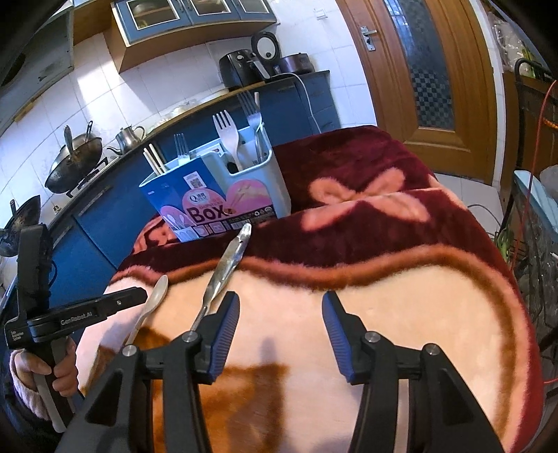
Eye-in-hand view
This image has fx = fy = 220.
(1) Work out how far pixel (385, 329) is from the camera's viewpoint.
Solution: Somewhere near 12.2 cm.
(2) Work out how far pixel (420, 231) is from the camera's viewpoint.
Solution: Somewhere near 16.8 cm.
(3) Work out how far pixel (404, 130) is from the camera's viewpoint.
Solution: Somewhere near 109.3 cm.
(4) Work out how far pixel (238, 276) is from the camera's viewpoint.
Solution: Somewhere near 21.1 cm.
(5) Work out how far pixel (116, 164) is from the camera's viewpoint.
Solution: Somewhere near 50.3 cm.
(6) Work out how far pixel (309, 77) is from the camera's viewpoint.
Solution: Somewhere near 103.5 cm.
